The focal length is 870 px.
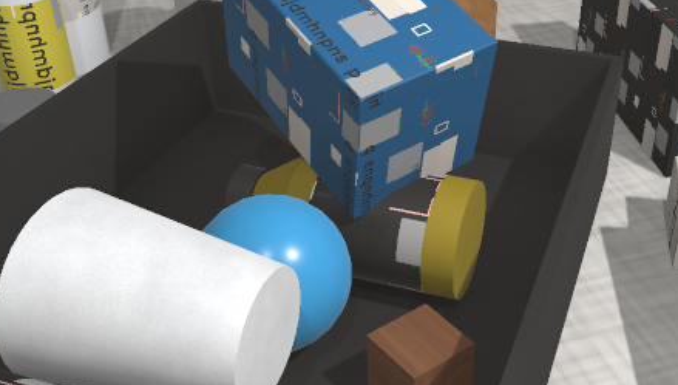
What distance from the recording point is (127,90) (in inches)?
19.07

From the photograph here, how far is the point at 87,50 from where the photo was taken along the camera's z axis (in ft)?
2.069

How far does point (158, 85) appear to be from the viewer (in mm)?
511

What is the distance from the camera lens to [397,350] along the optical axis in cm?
33.6

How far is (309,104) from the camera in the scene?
1.219ft

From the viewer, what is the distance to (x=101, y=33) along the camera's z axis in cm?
64.2

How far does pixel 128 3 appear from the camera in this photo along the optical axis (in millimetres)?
748

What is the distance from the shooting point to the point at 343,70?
336mm

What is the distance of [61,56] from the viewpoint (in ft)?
1.897
